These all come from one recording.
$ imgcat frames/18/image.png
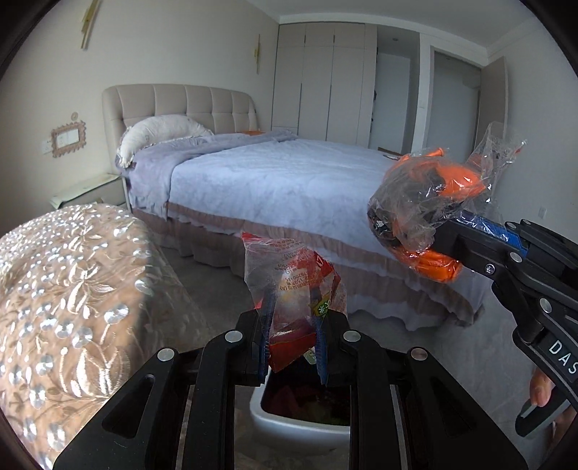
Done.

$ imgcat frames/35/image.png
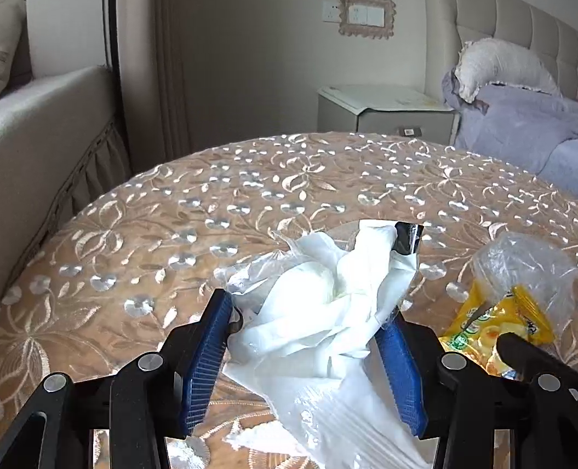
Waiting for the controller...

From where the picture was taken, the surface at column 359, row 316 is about 3.9 in away.
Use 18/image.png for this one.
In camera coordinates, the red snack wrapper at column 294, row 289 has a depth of 3.8 in.
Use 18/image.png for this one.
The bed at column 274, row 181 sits 29.4 in from the camera.
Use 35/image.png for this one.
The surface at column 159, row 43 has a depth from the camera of 27.7 in.
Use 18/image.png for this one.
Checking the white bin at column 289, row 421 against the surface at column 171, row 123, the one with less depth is the white bin at column 289, row 421.
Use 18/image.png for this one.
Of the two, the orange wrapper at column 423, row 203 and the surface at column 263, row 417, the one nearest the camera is the orange wrapper at column 423, row 203.
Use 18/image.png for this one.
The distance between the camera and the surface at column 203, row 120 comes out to 68.9 in.
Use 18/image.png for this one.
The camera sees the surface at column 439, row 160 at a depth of 3.4 in.
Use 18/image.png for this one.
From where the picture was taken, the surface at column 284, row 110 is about 118.2 in away.
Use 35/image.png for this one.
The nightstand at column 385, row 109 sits 43.6 in from the camera.
